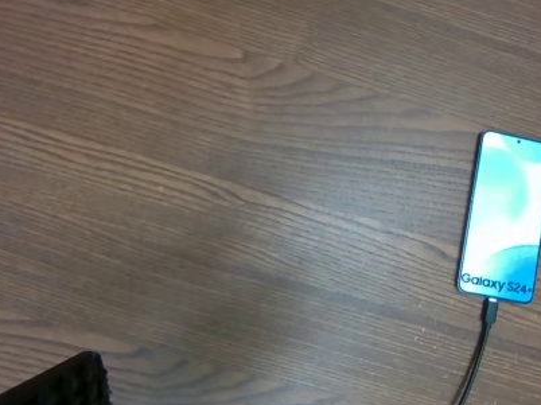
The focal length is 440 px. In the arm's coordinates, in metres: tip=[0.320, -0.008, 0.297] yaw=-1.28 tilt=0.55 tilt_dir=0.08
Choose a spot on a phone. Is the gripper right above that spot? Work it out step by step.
Phone: at (498, 265)
Going straight down, the gripper lands at: (274, 285)
Gap right in the picture ≈ 0.208 m
Gap up in the picture ≈ 0.019 m
Picture right, in the arm's axes = (cos(yaw), sin(yaw)) = (cos(-1.28), sin(-1.28)) = (0.287, -0.958)
Picture up, in the arm's axes = (-sin(yaw), cos(yaw)) = (0.958, 0.287)
Move = gap right × picture right + gap up × picture up = 0.208 × (0.287, -0.958) + 0.019 × (0.958, 0.287) = (0.078, -0.194) m
Goal = tip + move = (0.320, -0.008) + (0.078, -0.194) = (0.398, -0.202) m
Length of the move = √(0.078² + (-0.194)²) = 0.209 m
Lined up (within 0.02 m)? 0.209 ≥ 0.02, so no
